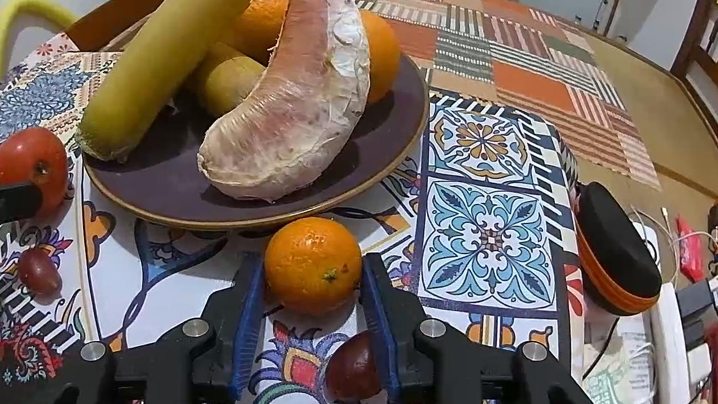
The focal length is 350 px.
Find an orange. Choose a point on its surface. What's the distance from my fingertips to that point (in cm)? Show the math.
Where the fingertips would meet: at (312, 275), depth ≈ 12.9 cm
Orange: at (312, 259), depth ≈ 10.7 cm
Ahead = object depth - fingertip depth = 10.7 - 12.9 = -2.2 cm
Right of the fingertips ≈ 0.0 cm
Down from the fingertips ≈ -1.2 cm
Distance = √(ahead² + right² + down²) = √((-2.2)² + 0.0² + (-1.2)²) = 2.5 cm
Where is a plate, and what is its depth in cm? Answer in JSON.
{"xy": [160, 184], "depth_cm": 14.7}
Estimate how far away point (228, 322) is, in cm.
8.1
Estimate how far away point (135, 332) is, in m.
0.114
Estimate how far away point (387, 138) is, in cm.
15.7
